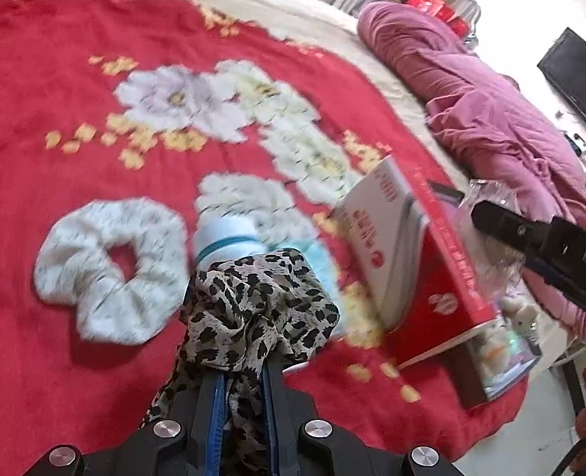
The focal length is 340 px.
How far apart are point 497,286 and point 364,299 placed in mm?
138

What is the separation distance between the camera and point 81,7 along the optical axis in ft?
1.236

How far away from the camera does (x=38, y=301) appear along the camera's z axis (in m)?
0.157

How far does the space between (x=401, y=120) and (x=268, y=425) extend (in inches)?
28.53

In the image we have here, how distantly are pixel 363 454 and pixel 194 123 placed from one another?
34.8 cm

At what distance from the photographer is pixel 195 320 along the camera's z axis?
104 millimetres

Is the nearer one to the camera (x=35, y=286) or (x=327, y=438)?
(x=327, y=438)

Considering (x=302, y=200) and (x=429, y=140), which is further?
(x=429, y=140)

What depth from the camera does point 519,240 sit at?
6.14 inches

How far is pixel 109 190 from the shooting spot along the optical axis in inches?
9.08

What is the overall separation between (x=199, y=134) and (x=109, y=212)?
0.155 meters

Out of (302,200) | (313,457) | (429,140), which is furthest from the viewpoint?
(429,140)

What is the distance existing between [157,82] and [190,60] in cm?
8.7

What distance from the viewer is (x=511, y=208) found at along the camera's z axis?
17.7 cm

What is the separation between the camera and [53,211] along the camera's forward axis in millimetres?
192

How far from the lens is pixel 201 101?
375mm

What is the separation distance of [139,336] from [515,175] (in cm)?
76.1

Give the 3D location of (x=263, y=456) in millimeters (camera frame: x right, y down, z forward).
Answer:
(-7, 66, 89)

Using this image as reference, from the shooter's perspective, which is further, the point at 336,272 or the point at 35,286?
the point at 336,272

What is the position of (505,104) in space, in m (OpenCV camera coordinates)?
(0.671, -0.426, 0.865)

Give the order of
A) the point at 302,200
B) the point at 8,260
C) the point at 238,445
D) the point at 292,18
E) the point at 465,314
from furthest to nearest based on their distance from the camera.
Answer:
the point at 292,18 > the point at 302,200 > the point at 465,314 > the point at 8,260 > the point at 238,445

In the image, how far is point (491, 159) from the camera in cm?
67.7

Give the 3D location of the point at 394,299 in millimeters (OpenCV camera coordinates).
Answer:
(90, 52, 292)
